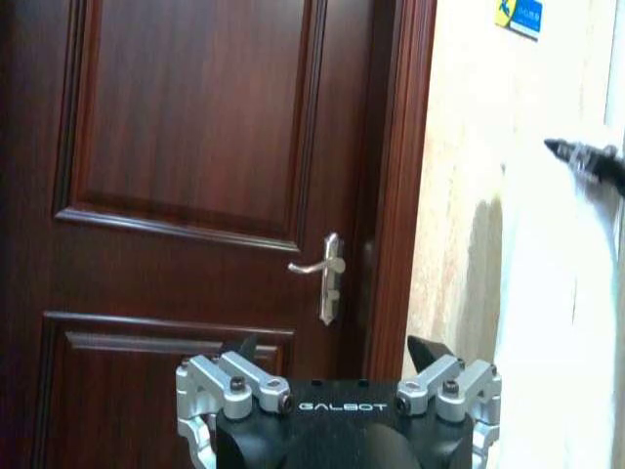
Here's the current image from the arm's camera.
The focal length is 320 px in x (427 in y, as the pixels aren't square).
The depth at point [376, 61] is 68.6 cm.
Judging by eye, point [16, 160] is 53.9 cm from the camera.
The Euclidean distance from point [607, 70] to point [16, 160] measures 124.8 cm.
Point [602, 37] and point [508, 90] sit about 29.4 cm from each other.
